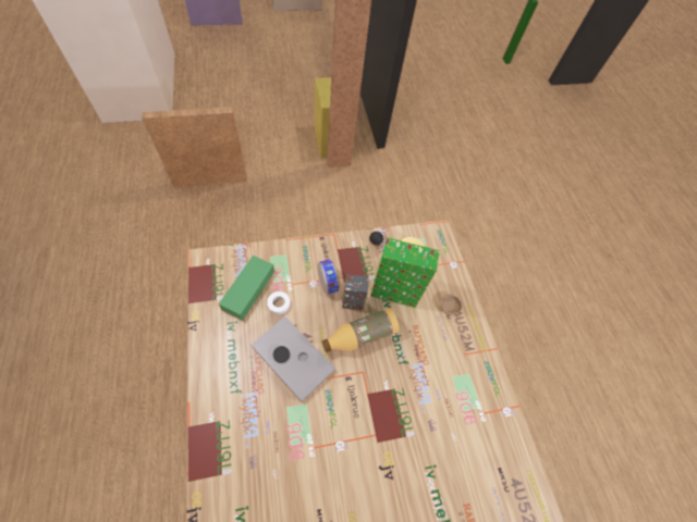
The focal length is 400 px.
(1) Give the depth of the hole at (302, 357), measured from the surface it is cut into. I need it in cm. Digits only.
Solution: 0.9
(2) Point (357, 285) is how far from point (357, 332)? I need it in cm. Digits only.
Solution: 10.7
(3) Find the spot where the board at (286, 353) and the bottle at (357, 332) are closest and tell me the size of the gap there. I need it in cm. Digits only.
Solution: 0.9
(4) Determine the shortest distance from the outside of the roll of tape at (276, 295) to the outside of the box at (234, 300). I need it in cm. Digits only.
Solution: 3.0
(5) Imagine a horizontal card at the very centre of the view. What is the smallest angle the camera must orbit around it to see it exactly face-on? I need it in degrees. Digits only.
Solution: 30
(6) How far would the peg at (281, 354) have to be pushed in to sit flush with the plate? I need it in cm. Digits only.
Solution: 0.6
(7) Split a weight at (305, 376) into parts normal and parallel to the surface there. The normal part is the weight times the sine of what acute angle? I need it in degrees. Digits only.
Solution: 90
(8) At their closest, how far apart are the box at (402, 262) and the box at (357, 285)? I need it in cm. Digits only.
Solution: 1.7
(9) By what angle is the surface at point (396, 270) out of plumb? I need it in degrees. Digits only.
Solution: 0
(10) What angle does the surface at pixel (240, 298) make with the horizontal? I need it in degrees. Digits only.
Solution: 0
